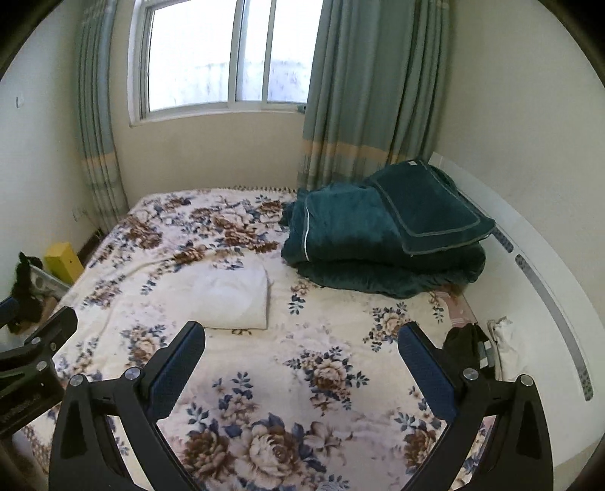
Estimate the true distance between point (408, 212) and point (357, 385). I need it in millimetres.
Around 670 millimetres

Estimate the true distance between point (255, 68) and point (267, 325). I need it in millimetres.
Around 1623 millimetres

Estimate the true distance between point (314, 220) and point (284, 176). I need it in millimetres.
Around 815 millimetres

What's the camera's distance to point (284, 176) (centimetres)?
Around 160.3 centimetres

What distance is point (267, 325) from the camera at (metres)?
Around 0.748 metres

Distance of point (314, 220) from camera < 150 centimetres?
Yep

